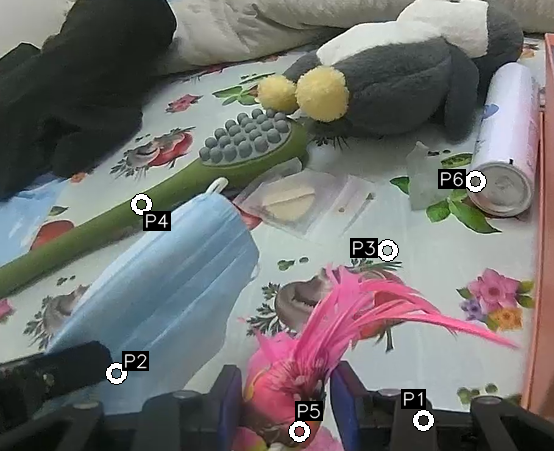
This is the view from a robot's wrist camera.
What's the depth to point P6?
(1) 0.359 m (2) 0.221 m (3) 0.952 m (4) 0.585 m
1
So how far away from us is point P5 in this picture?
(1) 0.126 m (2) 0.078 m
1
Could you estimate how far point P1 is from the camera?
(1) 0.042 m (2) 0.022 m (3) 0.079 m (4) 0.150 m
3
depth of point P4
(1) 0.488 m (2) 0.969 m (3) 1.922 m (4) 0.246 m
1
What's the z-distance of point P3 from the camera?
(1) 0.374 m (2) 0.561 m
1
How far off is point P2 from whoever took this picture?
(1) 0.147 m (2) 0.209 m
2
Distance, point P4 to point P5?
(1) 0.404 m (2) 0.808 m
1
